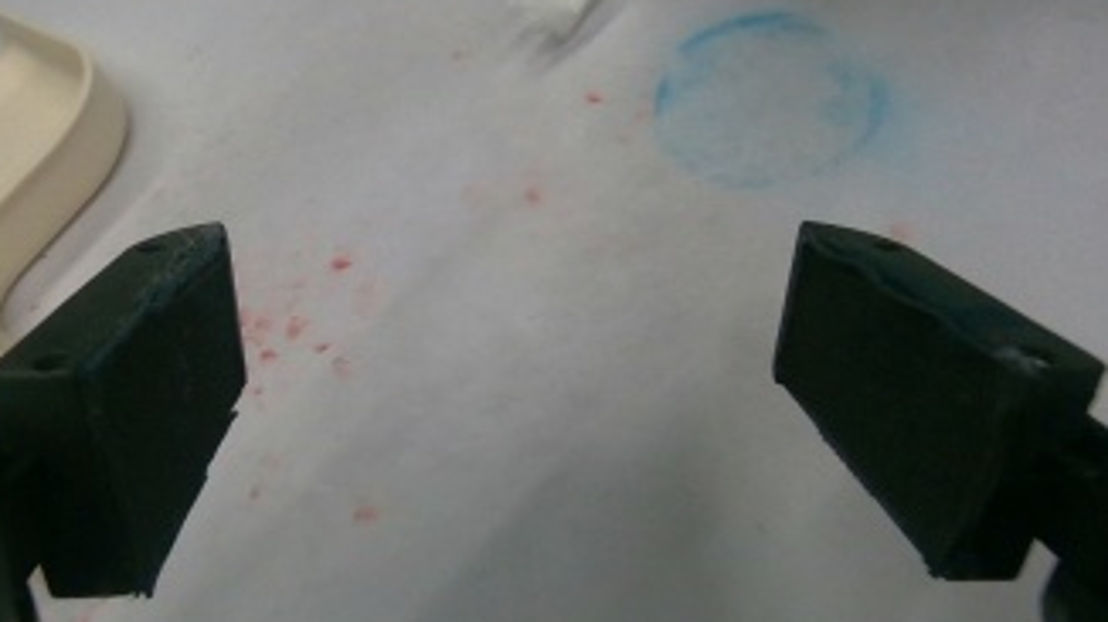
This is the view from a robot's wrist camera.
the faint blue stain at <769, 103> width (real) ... 4.5 centimeters
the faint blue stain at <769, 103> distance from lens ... 15.6 centimeters
